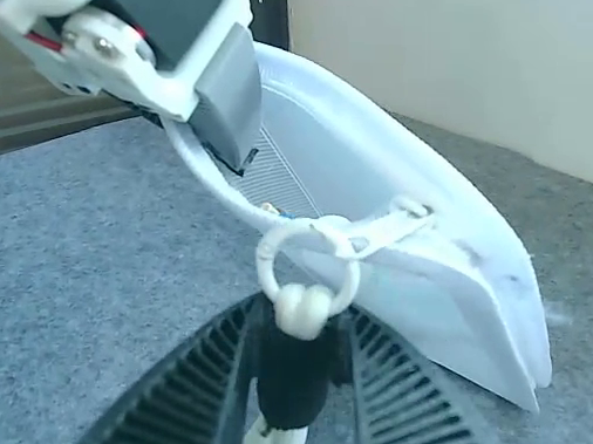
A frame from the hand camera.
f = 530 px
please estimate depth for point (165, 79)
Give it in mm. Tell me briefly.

Looking through the camera, point (165, 79) is about 132mm away.

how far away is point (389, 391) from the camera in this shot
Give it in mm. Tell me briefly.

Looking through the camera, point (389, 391) is about 94mm away.

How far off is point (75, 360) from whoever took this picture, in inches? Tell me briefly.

The distance between the lens and point (75, 360) is 11.9in.

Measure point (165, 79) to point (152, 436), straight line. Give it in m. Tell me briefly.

As the crow flies, point (165, 79) to point (152, 436) is 0.084m.

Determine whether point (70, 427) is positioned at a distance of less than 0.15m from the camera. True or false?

false

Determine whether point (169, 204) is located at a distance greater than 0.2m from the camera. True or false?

true

